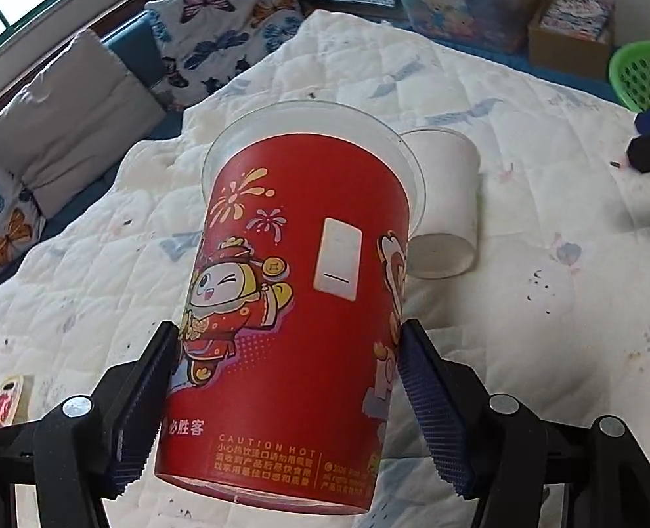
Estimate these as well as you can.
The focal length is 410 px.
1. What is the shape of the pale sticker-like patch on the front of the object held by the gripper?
A rounded rectangle
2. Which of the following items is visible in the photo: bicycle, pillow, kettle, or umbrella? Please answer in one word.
Pillow
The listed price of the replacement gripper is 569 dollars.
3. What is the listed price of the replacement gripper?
569 dollars
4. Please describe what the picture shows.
A black two-fingered gripper holds a red cup decorated with a cartoon figure and fireworks above a white quilted cover, with a white cup and pillows behind it.
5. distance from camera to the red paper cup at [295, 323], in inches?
Around 3.7 in.
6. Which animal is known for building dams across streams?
The beaver is known for building dams across streams.
